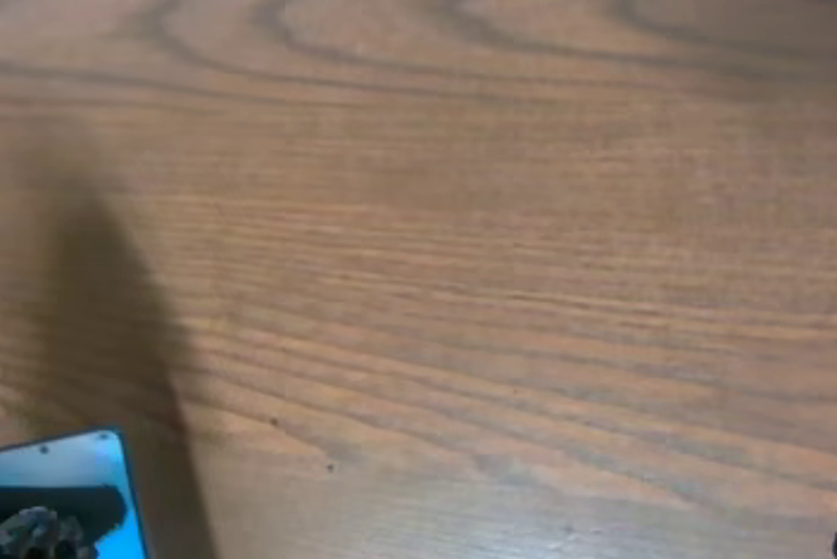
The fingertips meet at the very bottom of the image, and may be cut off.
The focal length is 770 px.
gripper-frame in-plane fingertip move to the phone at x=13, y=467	Left: 199 mm, down: 165 mm.
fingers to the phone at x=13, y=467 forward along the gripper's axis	218 mm.
